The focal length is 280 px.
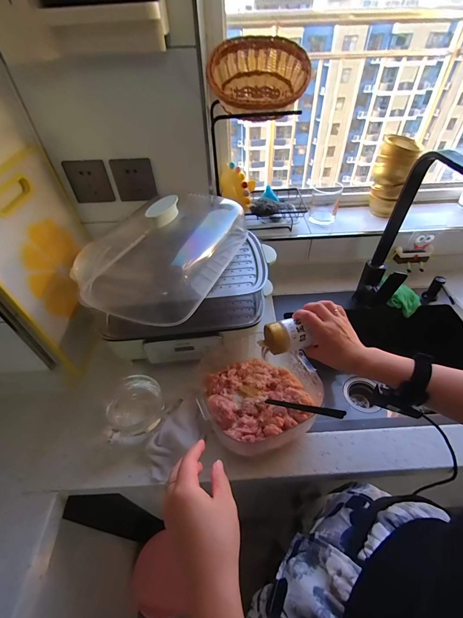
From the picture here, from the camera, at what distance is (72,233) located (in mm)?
630

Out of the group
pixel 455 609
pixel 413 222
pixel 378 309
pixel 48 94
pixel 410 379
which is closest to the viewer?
pixel 455 609

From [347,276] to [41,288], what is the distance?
70.0 cm

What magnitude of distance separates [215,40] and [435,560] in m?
0.85

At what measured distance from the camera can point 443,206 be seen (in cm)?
78.2

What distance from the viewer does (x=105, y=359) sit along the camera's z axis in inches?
23.28

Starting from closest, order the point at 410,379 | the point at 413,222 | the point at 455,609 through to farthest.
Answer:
1. the point at 455,609
2. the point at 410,379
3. the point at 413,222

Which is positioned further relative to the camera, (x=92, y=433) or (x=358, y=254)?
(x=358, y=254)

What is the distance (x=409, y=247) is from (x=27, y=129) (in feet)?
2.79

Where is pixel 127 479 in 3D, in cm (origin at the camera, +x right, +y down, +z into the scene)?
(-17.5, 29.0, 45.5)

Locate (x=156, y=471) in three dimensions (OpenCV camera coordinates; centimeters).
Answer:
(-12.6, 27.7, 45.7)

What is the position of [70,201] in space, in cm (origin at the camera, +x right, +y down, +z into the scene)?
(-34.1, -22.6, 62.0)

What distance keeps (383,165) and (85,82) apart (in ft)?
2.09

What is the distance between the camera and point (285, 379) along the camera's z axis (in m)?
0.55

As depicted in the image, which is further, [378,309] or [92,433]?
[378,309]

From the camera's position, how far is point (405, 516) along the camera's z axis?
0.30m

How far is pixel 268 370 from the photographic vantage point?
1.845ft

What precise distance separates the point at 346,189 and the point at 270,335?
570 mm

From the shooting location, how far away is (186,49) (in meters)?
0.47

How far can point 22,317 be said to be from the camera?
0.47 meters

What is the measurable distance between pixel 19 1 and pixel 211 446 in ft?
2.16

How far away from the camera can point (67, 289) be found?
1.892 ft

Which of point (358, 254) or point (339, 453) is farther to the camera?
point (358, 254)
